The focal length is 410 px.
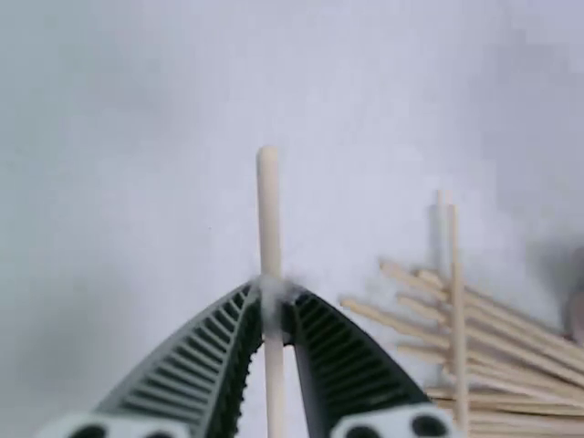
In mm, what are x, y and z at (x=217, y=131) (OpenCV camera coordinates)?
(-43, -51, 237)

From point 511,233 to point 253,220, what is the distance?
0.15 m

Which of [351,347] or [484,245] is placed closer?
[351,347]

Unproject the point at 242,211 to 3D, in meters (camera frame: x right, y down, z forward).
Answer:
(-0.030, -0.005, 0.243)

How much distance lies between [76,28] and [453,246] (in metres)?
0.25

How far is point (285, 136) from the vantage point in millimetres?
236

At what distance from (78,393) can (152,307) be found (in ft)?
0.23

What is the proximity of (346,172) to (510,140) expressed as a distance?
9.3 cm

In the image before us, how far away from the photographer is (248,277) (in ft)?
0.81

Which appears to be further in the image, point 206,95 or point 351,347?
point 206,95

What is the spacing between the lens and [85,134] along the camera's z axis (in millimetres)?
241

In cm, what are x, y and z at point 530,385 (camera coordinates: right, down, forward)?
(14.2, 9.8, 24.6)

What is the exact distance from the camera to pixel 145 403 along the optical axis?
81 millimetres

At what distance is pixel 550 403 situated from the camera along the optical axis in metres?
0.25

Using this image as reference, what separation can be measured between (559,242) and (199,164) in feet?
0.70

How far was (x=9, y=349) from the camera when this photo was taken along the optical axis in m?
0.25

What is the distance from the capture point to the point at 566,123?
232 millimetres

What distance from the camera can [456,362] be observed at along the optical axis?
0.25m

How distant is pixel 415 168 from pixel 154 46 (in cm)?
16.3

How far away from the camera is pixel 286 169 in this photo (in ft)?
0.78
